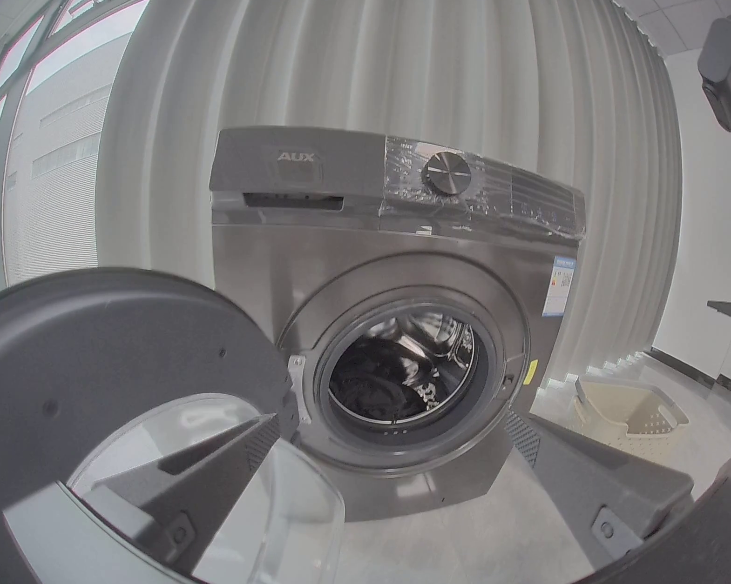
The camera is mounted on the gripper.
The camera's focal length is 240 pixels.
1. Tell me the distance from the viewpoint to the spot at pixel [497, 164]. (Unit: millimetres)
About 290 mm.
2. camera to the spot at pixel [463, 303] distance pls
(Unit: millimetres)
About 343 mm.
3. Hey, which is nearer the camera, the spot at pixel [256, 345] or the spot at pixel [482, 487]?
The spot at pixel [256, 345].
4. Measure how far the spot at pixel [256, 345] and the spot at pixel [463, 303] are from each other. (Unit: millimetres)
About 281 mm.
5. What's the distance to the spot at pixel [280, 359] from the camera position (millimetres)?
About 273 mm.
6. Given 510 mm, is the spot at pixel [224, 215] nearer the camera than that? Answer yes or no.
Yes.
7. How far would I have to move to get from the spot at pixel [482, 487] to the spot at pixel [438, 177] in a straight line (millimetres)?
About 761 mm.
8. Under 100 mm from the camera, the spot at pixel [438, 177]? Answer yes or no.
No.
